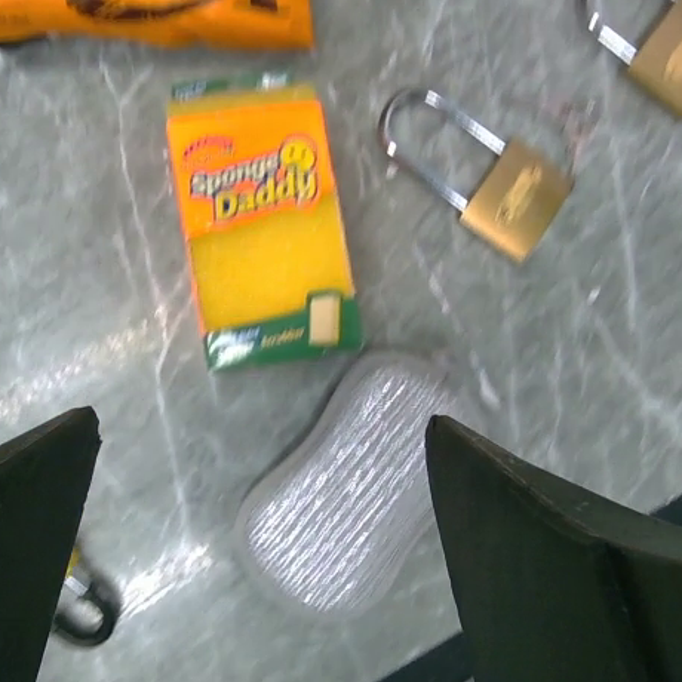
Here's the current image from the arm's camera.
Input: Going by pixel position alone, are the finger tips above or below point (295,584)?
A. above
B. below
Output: A
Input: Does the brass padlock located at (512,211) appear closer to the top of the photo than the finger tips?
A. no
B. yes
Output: B
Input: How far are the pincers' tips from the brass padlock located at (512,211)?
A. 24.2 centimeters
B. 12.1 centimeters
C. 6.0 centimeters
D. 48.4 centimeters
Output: A
